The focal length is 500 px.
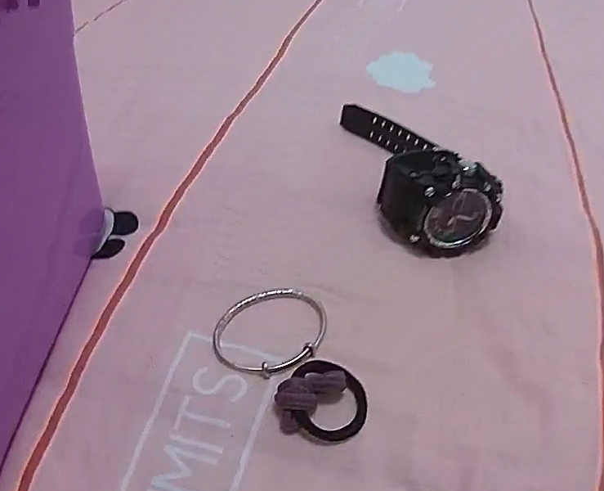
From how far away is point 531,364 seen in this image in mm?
221

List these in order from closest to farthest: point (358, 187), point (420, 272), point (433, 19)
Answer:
point (420, 272)
point (358, 187)
point (433, 19)

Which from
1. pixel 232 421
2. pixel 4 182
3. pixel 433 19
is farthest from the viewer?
pixel 433 19

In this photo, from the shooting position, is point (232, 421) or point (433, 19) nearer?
point (232, 421)

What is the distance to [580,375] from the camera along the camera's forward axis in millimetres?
216

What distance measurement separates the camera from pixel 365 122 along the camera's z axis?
33.6 centimetres

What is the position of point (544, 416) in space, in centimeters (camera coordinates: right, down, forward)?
(11.3, 7.4, 20.2)

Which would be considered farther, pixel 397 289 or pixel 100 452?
pixel 397 289

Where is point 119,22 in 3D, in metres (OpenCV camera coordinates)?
(-0.204, -0.267, 0.513)

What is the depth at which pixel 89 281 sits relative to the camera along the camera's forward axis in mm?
254

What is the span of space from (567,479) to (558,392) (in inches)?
1.75

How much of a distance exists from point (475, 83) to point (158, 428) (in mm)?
371

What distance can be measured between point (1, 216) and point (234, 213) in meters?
0.14

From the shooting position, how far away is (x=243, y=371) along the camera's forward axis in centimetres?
21.7

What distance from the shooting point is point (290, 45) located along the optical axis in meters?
0.44

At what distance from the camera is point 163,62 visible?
428 millimetres

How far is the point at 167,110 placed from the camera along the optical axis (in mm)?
367

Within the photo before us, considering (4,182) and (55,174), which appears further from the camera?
(55,174)

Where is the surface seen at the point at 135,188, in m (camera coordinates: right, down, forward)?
(-0.104, -0.039, 0.304)

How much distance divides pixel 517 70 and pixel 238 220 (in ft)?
1.07

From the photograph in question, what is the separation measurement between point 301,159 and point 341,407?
0.17 metres

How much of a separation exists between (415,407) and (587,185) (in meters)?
0.23

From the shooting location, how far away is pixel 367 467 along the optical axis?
18.7 centimetres
